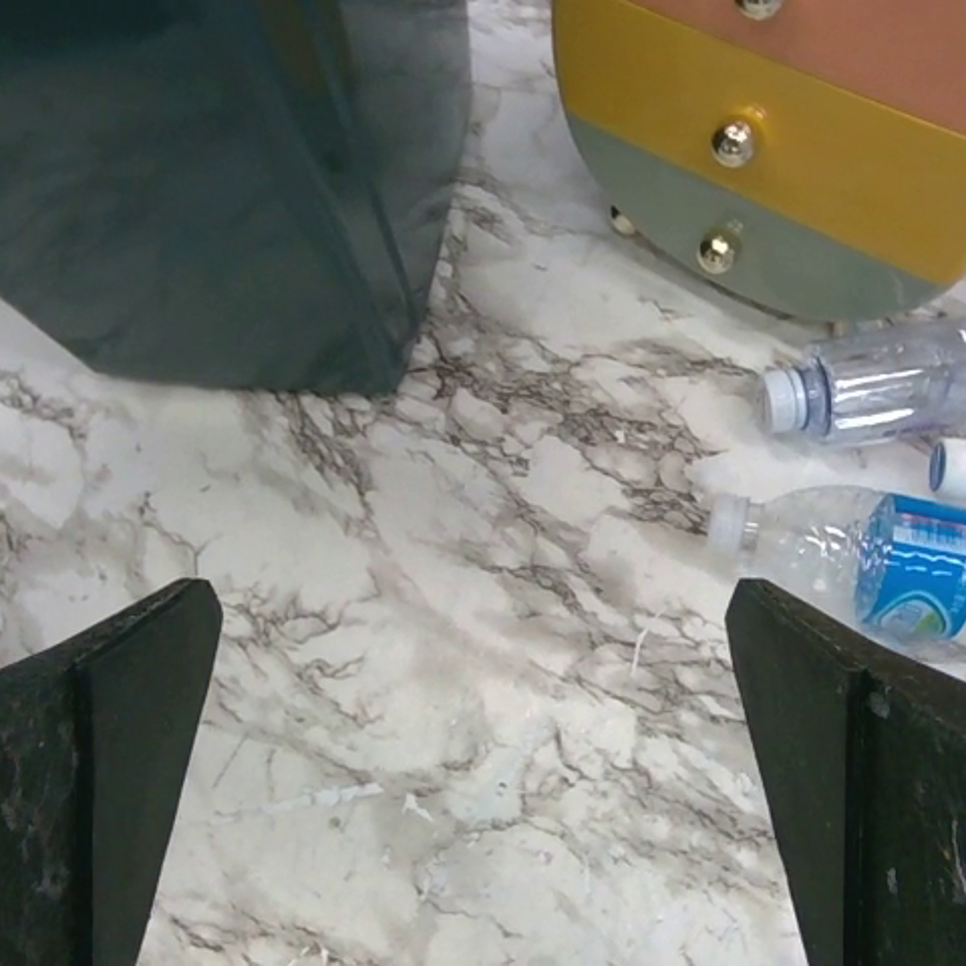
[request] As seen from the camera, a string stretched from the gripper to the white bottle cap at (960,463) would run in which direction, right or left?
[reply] right
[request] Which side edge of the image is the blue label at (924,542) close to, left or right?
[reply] right
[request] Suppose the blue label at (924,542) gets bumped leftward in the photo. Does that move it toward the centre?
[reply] yes
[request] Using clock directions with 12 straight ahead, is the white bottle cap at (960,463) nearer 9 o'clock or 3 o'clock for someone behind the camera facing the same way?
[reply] 3 o'clock
